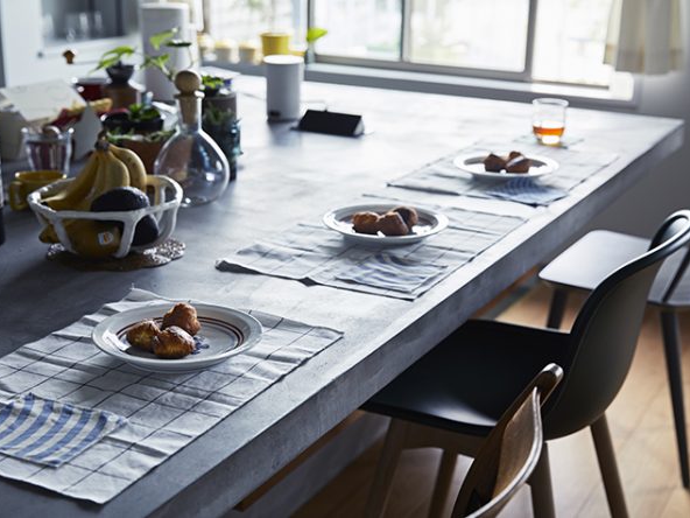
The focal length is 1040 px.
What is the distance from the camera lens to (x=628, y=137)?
2647 millimetres

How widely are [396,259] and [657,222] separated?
259 cm

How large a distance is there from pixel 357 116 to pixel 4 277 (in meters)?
1.25

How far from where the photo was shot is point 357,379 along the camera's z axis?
1.26m

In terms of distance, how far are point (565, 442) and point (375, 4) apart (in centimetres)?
244

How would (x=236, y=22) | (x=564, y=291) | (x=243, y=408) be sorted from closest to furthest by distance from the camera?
(x=243, y=408), (x=564, y=291), (x=236, y=22)

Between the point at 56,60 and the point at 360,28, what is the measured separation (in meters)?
1.32

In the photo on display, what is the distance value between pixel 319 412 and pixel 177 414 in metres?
0.17

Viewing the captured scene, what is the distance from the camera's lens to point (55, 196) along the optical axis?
1707mm

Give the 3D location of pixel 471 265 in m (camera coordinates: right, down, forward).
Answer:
(0.20, 0.01, 1.64)

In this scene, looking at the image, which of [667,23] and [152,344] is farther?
[667,23]

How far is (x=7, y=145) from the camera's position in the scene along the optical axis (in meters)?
2.22

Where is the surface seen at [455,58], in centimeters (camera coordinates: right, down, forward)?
(48, -86, 448)

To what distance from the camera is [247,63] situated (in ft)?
15.5

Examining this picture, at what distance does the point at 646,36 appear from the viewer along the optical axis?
146 inches

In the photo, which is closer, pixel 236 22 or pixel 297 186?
pixel 297 186

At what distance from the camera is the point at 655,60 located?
3.72 m

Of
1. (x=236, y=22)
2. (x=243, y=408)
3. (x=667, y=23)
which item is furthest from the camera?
(x=236, y=22)

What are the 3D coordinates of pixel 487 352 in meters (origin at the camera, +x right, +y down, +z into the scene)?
(0.28, 0.18, 2.03)

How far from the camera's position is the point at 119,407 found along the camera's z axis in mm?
1115

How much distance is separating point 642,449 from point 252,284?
1.65 metres

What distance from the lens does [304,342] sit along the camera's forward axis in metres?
1.30

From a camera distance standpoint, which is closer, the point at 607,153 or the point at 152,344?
the point at 152,344
